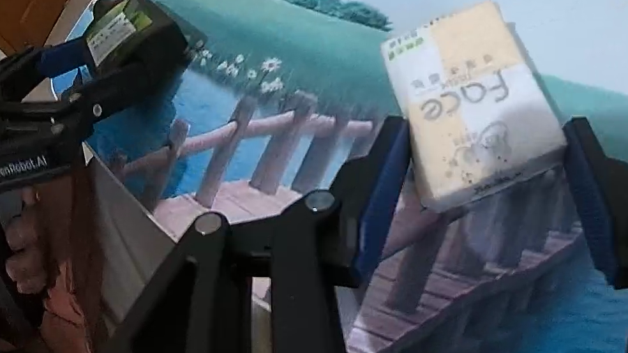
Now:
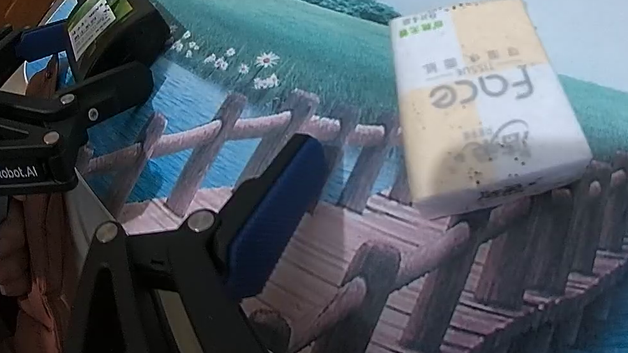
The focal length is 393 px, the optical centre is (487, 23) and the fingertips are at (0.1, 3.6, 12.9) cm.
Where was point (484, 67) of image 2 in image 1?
[464, 78]
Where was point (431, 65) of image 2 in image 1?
[418, 81]
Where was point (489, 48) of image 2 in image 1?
[467, 59]
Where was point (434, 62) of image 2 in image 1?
[420, 78]
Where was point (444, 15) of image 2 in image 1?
[424, 31]
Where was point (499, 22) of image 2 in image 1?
[474, 30]
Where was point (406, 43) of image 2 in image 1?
[395, 63]
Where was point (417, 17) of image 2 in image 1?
[401, 38]
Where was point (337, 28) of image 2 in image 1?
[330, 32]
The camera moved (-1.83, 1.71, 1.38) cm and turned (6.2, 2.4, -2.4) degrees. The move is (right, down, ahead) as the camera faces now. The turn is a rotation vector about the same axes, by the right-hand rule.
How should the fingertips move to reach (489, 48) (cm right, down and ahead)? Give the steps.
Match in image 1: (467, 59)
Lens distortion: small
Without the rotation = (467, 59) rotated by (-6.2, -2.4, 2.4) degrees = (448, 101)
Disparity in y = 101 - 48 = 53 px
Pixels from centre = 101 - 23 = 78 px
Depth = (focal length * move down - pixels from centre * move ahead) / disparity = (393 * 1.71 - 78 * 1.38) / 53 = (672.03 - 107.64) / 53 = 564.39 / 53 = 10.6 cm
Right of the camera = (x - centre x) * depth / focal length = (489 - 487) * 10.6 / 393 = 0.1 cm
Down from the camera = (y - centre y) * depth / focal length = (48 - 23) * 10.6 / 393 = 0.7 cm
Offset = (right, down, depth) - fingertips = (0.1, 0.7, 10.6) - (0.1, 3.6, 12.9) = (0.0, -2.9, -2.3) cm
Between the fingers? no
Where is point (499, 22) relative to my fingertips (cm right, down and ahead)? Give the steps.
Match in image 1: (474, 30)
Lens distortion: small
Without the rotation = (474, 30) rotated by (-6.2, -2.4, 2.4) degrees = (456, 72)
Disparity in y = 72 - 22 = 50 px
Pixels from centre = 72 - 23 = 49 px
Depth = (focal length * move down - pixels from centre * move ahead) / disparity = (393 * 1.71 - 49 * 1.38) / 50 = (672.03 - 67.62) / 50 = 604.41 / 50 = 12.1 cm
Right of the camera = (x - centre x) * depth / focal length = (499 - 487) * 12.1 / 393 = 0.4 cm
Down from the camera = (y - centre y) * depth / focal length = (22 - 23) * 12.1 / 393 = 0.0 cm
Offset = (right, down, depth) - fingertips = (0.4, 0.0, 12.1) - (0.1, 3.6, 12.9) = (0.3, -3.6, -0.8) cm
Between the fingers? no
